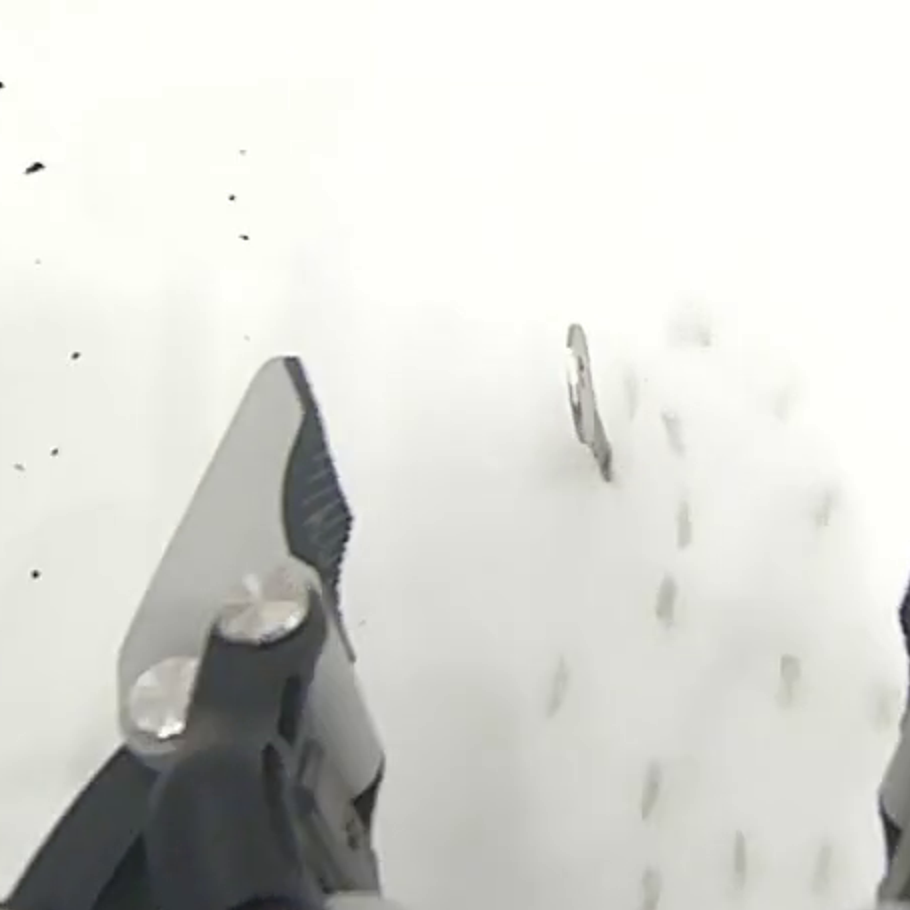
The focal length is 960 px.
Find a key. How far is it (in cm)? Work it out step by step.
Pixel: (587, 403)
Edges: (568, 328), (599, 470)
Size in pixels = √((599 − 568)² + (470 − 328)²) = 145 px
Real size ≈ 2.7 cm
Depth = focal length × real size ÷ size in pixels = 960 × 2.7 ÷ 145 = 17.9 cm
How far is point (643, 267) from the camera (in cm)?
18.7
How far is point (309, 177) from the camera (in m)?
0.188
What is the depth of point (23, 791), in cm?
14.8
